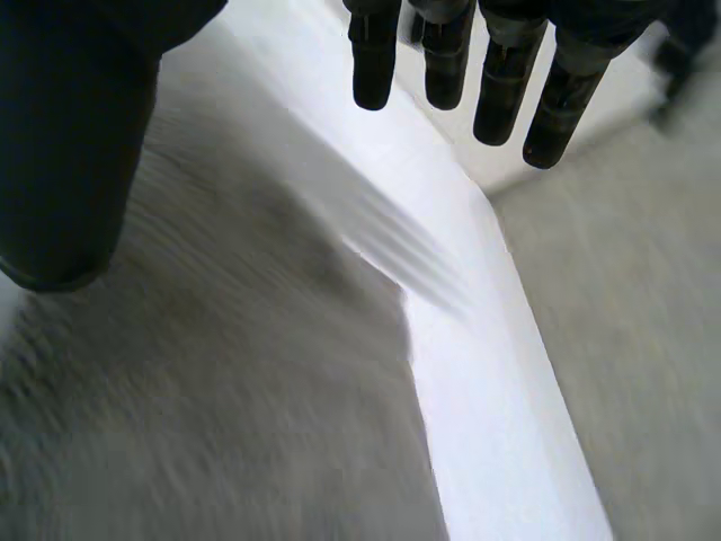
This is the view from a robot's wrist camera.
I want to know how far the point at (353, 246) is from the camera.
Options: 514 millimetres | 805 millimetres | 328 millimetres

328 millimetres

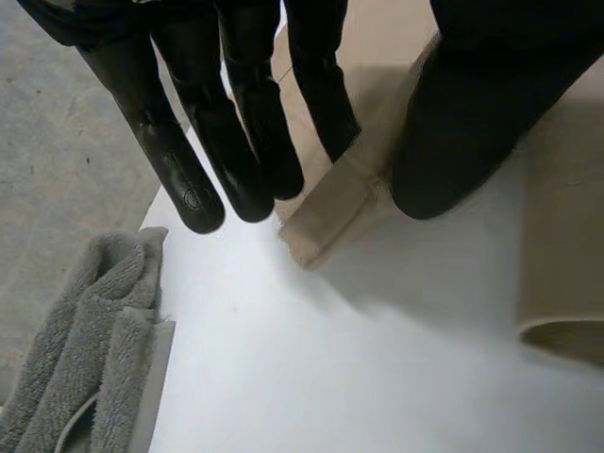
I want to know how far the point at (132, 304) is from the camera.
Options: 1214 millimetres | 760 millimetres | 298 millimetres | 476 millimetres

298 millimetres

